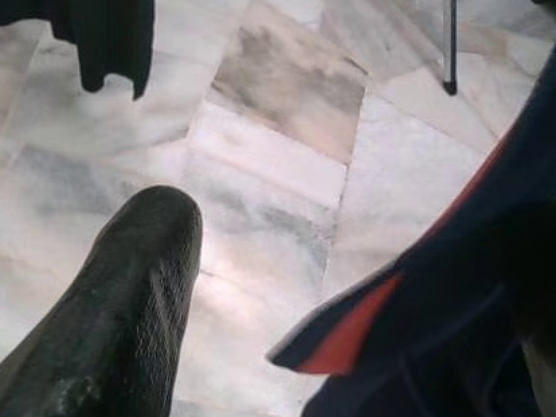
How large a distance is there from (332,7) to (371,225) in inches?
25.15

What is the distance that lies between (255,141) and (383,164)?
25.7 centimetres

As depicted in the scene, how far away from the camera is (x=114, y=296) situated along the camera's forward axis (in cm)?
6.6

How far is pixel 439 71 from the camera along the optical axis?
1.272m

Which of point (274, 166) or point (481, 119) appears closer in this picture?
point (274, 166)

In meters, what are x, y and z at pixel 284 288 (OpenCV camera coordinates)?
(0.011, 0.130, 0.873)

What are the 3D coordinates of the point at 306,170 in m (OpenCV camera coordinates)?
(0.055, -0.071, 1.014)

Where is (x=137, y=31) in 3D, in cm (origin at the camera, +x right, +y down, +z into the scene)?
(-19.9, -25.2, 78.4)

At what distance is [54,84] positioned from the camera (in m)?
1.014

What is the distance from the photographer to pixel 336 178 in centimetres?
101.9

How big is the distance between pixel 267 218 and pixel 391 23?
0.705 m

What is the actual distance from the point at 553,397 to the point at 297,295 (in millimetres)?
805

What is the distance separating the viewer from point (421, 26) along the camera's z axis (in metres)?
1.367

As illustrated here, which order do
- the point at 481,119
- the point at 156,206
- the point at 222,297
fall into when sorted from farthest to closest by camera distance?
the point at 481,119
the point at 222,297
the point at 156,206

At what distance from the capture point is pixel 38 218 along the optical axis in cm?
85.3

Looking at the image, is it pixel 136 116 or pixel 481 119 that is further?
pixel 481 119

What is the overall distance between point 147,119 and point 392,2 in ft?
2.534

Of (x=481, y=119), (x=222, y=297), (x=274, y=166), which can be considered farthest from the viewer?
(x=481, y=119)

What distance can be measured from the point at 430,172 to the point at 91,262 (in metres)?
1.056

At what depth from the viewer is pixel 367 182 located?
103.0 centimetres

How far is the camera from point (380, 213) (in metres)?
0.998

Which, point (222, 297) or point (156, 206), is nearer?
point (156, 206)

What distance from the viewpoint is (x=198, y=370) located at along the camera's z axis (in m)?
0.769
